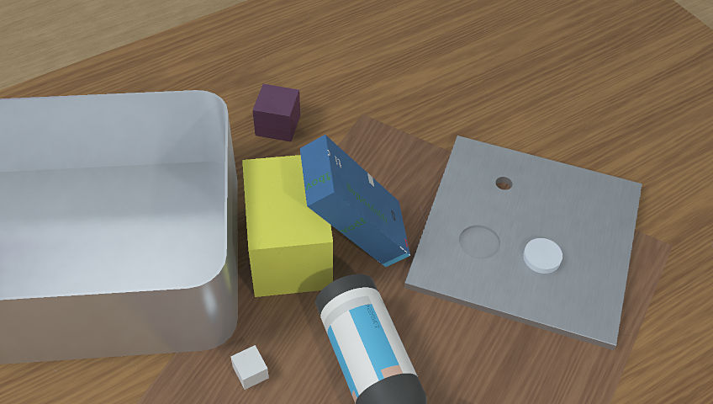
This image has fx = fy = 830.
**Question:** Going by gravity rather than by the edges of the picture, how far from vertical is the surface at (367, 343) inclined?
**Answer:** 79 deg.

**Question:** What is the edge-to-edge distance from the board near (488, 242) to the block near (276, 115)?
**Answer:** 7 in.

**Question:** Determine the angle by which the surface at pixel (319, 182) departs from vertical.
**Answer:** 55 deg.

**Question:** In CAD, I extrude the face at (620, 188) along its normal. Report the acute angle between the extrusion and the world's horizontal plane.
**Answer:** 90 deg.

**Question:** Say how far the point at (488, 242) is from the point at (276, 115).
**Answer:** 10 in.

